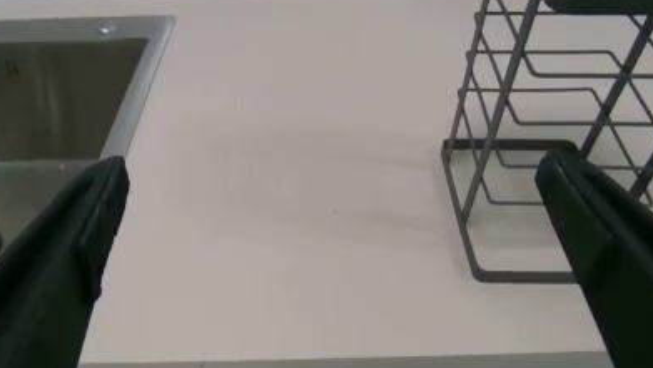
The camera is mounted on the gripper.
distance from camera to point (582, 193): 11.7 centimetres
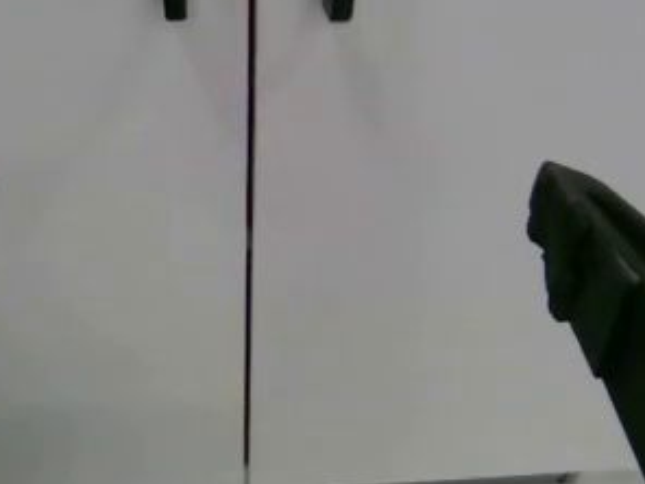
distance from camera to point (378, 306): 49.2 centimetres
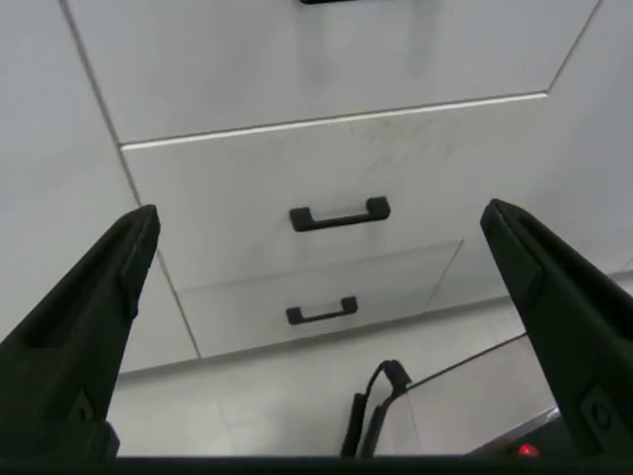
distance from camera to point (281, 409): 70.0 centimetres
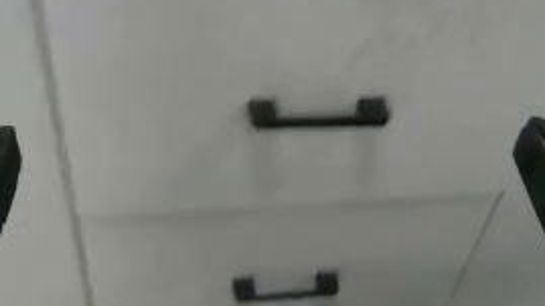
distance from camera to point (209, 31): 41.7 centimetres
